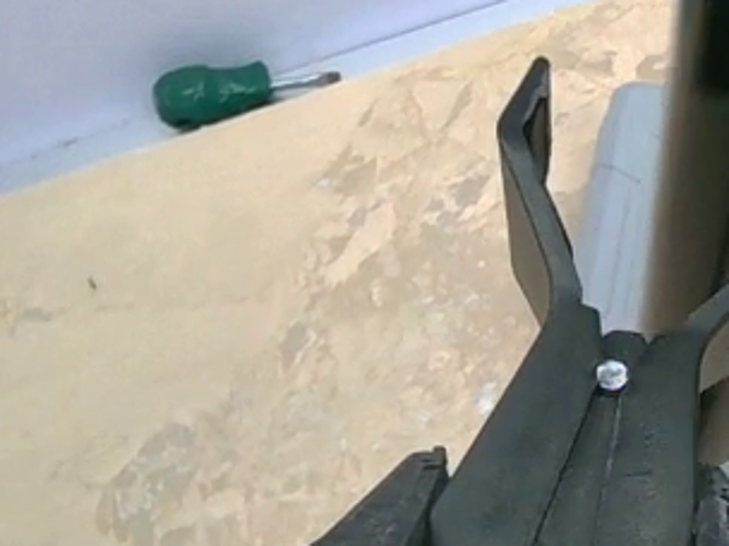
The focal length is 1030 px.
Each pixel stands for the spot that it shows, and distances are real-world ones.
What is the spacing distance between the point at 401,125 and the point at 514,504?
1.466ft

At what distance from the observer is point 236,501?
0.475 meters

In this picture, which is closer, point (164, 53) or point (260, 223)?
point (260, 223)

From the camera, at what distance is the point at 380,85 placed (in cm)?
57.4

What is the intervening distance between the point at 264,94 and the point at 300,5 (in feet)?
0.168

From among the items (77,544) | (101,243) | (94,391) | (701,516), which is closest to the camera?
(701,516)

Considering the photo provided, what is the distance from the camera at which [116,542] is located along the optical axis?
1.576 feet

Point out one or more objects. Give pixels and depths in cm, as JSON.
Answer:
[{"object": "forked clip", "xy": [593, 453], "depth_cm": 12.6}]

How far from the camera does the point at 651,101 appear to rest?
1.548 ft

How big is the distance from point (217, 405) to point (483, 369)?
123 mm

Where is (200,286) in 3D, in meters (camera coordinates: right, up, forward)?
(-0.076, -0.007, 0.537)

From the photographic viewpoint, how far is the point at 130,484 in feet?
1.614

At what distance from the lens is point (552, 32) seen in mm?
565

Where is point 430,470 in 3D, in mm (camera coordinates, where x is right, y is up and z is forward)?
(9, -26, 138)

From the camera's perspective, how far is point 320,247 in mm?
531

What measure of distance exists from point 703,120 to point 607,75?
0.420 metres

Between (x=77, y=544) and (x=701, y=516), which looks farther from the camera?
(x=77, y=544)

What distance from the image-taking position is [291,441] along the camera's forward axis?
1.582 ft
